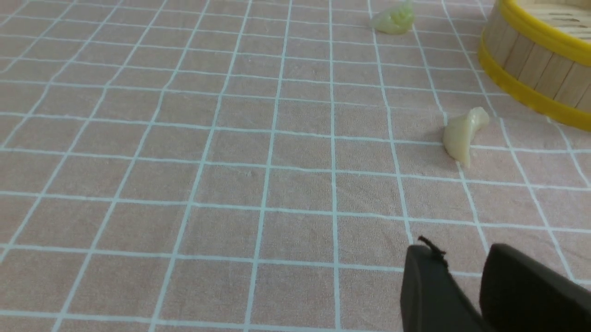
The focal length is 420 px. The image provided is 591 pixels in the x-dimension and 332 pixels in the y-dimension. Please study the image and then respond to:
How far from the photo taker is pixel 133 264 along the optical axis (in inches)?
9.50

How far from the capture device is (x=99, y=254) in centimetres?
24.5

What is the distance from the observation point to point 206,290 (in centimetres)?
23.2

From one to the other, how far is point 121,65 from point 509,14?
14.15 inches

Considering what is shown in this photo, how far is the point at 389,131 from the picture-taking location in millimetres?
344

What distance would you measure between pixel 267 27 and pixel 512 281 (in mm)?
416

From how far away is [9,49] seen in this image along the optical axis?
0.40 metres

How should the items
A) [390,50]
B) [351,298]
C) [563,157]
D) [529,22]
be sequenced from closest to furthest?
[351,298] → [563,157] → [529,22] → [390,50]

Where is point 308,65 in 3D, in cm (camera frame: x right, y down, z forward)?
(1.0, -10.4, 40.9)

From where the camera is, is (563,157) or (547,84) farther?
(547,84)

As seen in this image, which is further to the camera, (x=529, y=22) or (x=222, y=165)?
(x=529, y=22)

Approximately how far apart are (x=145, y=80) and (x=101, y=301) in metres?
0.21

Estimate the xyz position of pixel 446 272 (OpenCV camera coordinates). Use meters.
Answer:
(0.035, 0.024, 0.099)

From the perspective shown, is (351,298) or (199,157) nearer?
(351,298)

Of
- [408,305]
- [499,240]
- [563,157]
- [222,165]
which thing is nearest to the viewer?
[408,305]

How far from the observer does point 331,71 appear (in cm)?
40.5

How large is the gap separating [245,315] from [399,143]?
0.605 feet

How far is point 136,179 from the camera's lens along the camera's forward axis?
288mm

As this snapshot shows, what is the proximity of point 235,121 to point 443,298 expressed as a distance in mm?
272

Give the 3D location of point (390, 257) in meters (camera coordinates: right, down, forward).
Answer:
(0.056, 0.053, 0.255)

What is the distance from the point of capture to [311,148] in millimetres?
322

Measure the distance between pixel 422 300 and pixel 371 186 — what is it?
0.689ft

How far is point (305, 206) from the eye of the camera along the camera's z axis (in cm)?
28.0
